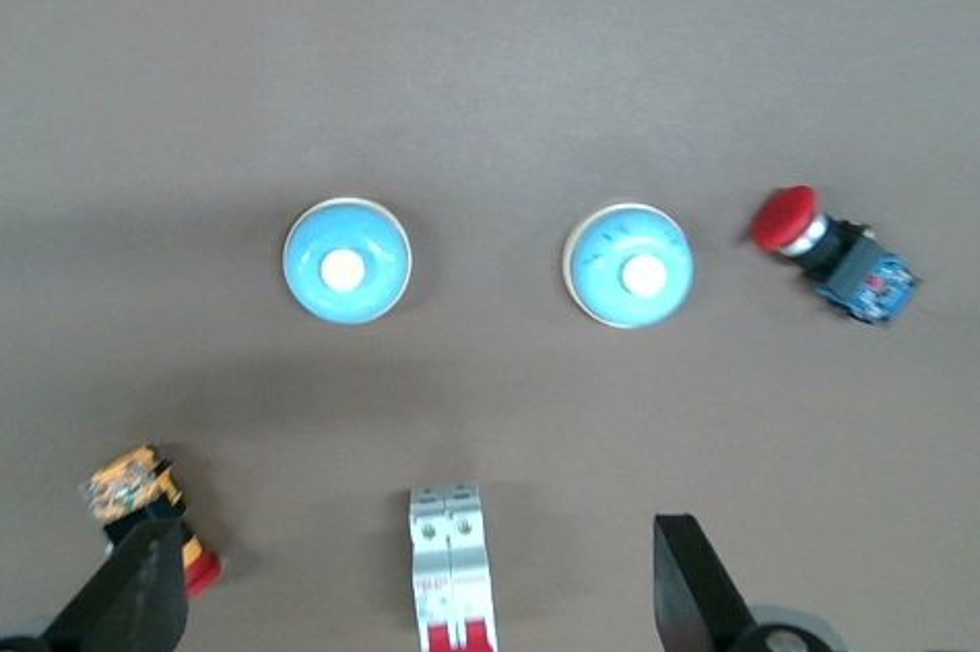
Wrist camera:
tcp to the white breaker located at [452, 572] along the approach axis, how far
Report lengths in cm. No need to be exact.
19 centimetres
